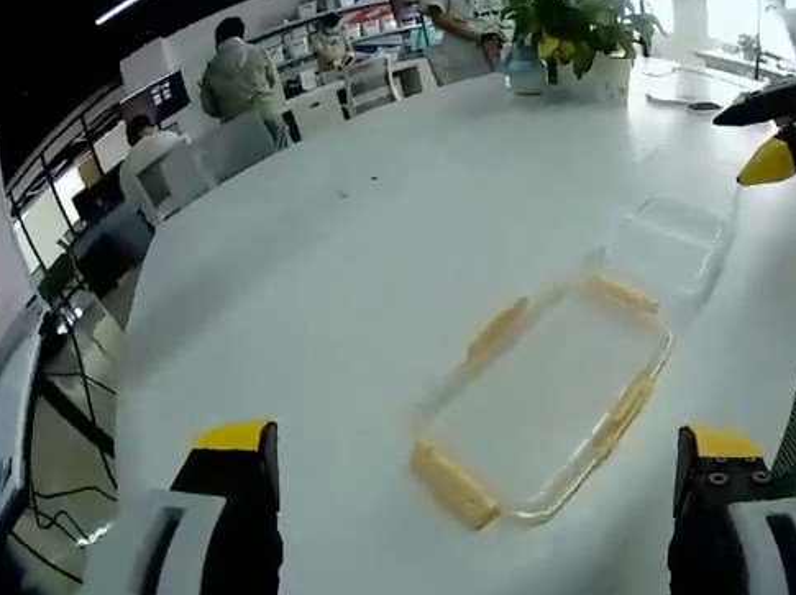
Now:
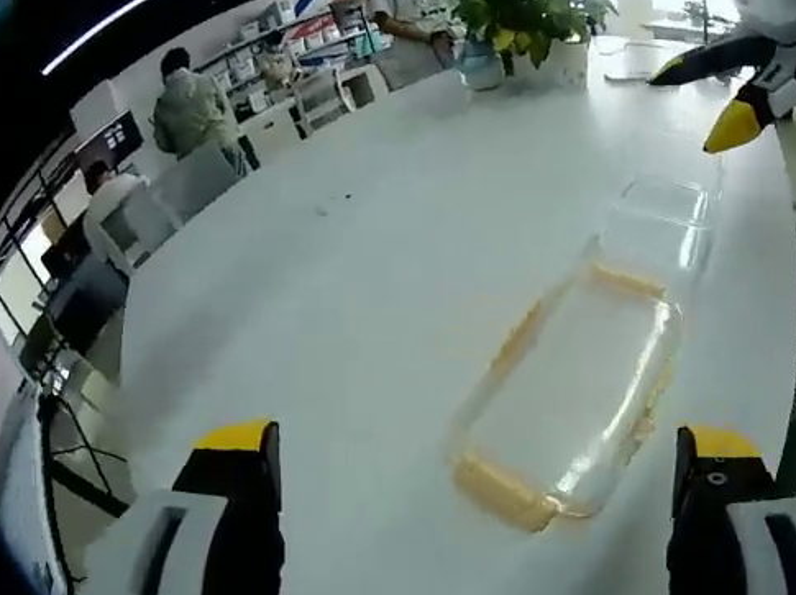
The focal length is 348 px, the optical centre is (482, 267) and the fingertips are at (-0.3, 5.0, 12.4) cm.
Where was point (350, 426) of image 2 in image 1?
[325, 400]
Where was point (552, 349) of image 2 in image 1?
[531, 352]
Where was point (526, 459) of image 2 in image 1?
[483, 456]
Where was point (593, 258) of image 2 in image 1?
[596, 268]
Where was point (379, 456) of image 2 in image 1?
[345, 432]
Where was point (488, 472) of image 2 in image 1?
[445, 465]
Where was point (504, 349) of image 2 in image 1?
[484, 337]
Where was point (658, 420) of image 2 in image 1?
[625, 435]
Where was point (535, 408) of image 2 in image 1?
[503, 405]
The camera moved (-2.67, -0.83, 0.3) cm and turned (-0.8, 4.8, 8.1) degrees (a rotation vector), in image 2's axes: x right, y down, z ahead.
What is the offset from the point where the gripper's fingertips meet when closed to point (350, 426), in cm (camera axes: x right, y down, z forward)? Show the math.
Match in image 1: (325, 400)
Lens distortion: significant, but it mostly cancels in the depth
Corrected for the turn = (325, 400) rotated by (0.8, -4.8, -8.1) degrees = (311, 423)
Shift in x = 311 − 350 = -39 px
Pixels from centre = 311 − 482 = -171 px
Depth = (focal length × move right − pixels from centre × move ahead) ÷ shift = (348 × (-2.67) − (-171) × 0.3) ÷ (-39) = (-929.16 − (-51.3)) ÷ (-39) = -877.86 ÷ (-39) = 22.5 cm
Right of the camera ≈ -9.8 cm
Down from the camera ≈ 11.8 cm
Offset = (right, down, depth) − fingertips = (-9.8, 11.8, 22.5) − (-0.3, 5.0, 12.4) = (-9.5, 6.8, 10.1) cm
Between the fingers? no
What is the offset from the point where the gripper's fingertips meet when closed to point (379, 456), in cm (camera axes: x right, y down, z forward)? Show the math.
Match in image 1: (345, 432)
Lens distortion: significant, but it mostly cancels in the depth
Corrected for the turn = (345, 432) rotated by (0.8, -4.8, -8.1) degrees = (337, 452)
Shift in x = 337 − 379 = -42 px
Pixels from centre = 337 − 482 = -145 px
Depth = (focal length × move right − pixels from centre × move ahead) ÷ shift = (348 × (-2.67) − (-145) × 0.3) ÷ (-42) = (-929.16 − (-43.5)) ÷ (-42) = -885.66 ÷ (-42) = 21.1 cm
Right of the camera ≈ -7.2 cm
Down from the camera ≈ 13.3 cm
Offset = (right, down, depth) − fingertips = (-7.2, 13.3, 21.1) − (-0.3, 5.0, 12.4) = (-6.9, 8.3, 8.7) cm
Between the fingers? no
